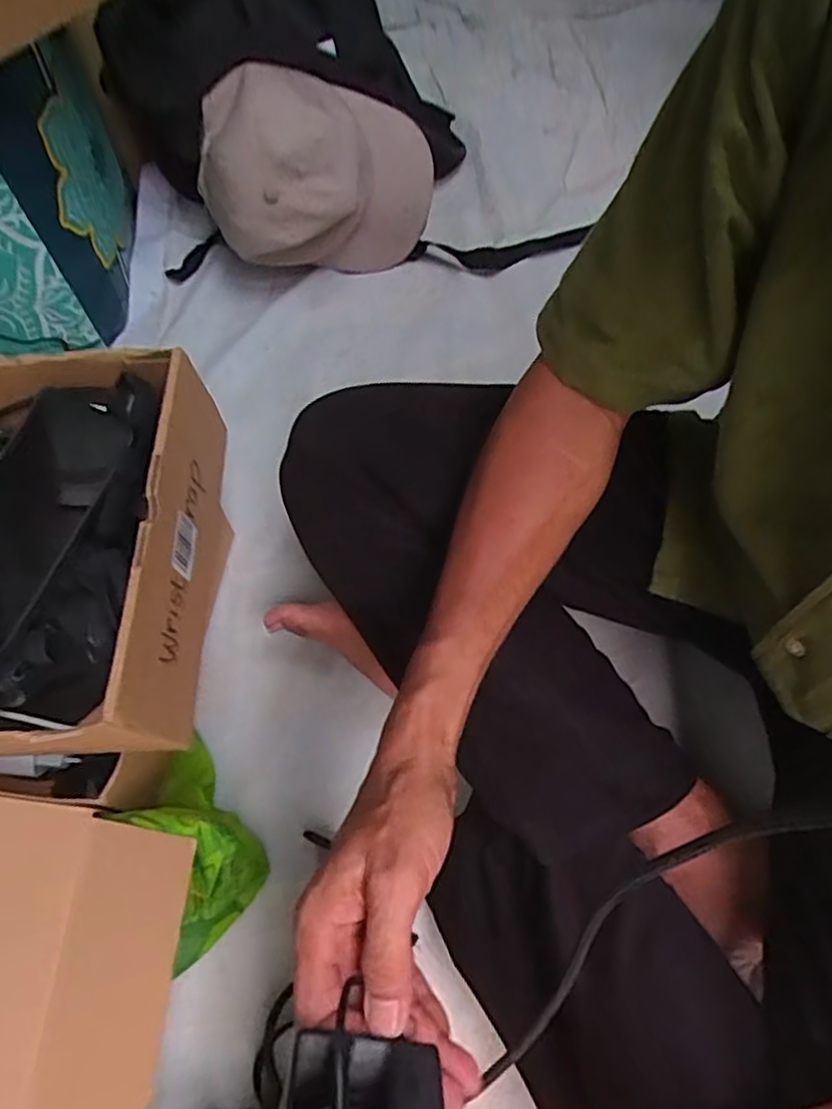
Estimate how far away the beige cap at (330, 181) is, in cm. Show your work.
Opposite edges: (199, 167), (433, 167)
True span ≈ 25.0 cm
Span in pixels = 433 − 199 = 234 px
Focal length ≈ 650 px
Depth = focal length × true span / span in pixels = 650 × 25.0 / 234 = 69.4 cm
